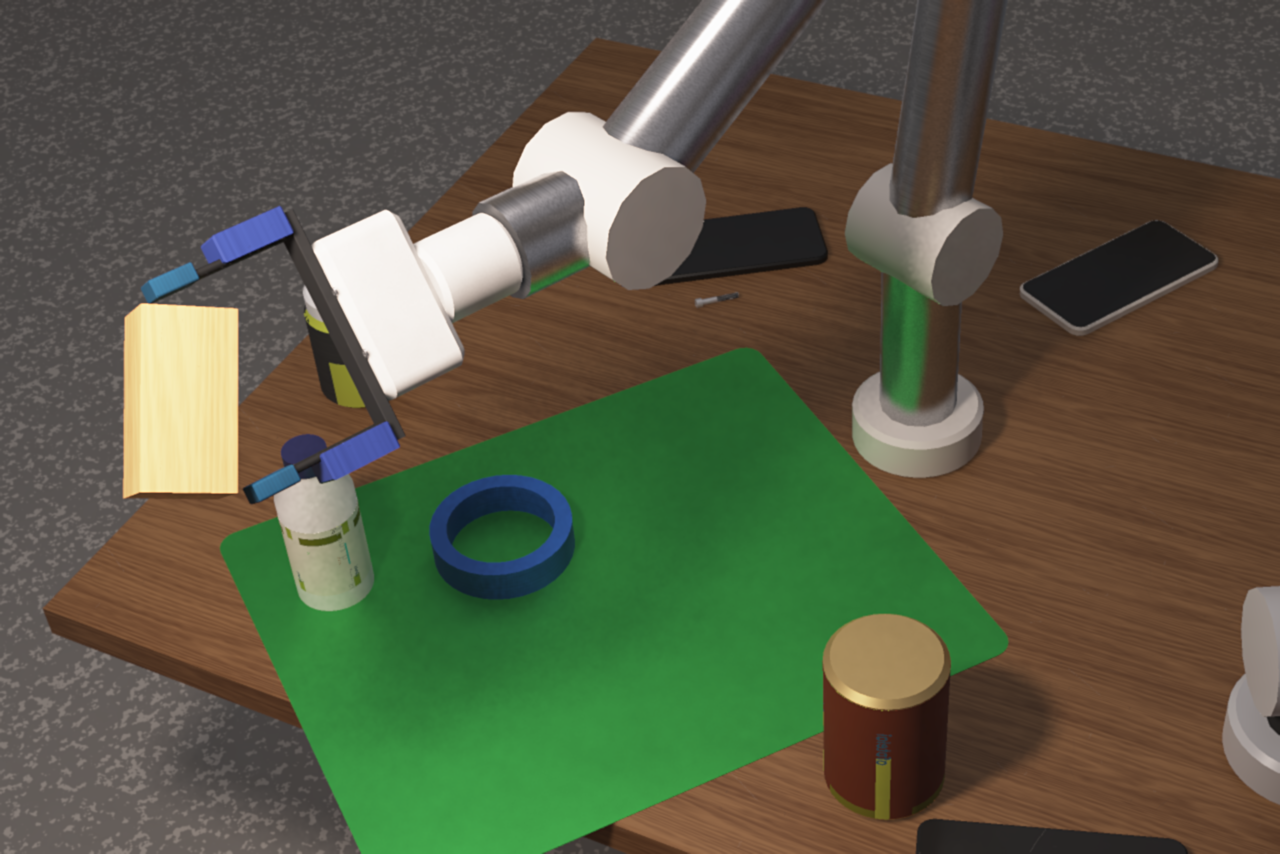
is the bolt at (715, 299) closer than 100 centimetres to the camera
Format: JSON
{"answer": false}

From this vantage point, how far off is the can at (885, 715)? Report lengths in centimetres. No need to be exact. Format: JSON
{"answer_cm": 113}

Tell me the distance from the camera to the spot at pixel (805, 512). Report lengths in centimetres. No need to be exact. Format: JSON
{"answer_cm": 140}

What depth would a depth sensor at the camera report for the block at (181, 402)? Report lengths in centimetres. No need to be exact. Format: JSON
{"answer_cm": 94}

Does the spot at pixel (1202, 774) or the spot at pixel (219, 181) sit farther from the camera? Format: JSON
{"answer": "spot at pixel (219, 181)"}

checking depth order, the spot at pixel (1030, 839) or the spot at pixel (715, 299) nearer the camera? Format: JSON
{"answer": "spot at pixel (1030, 839)"}

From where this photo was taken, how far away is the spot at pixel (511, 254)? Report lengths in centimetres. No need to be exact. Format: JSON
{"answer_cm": 101}

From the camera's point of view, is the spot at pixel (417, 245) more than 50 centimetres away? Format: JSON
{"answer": true}

